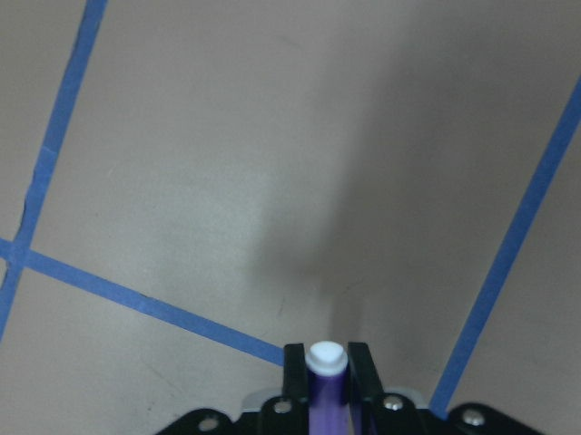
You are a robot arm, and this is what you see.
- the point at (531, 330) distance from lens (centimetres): 23
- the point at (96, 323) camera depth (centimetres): 23
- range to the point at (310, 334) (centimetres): 23
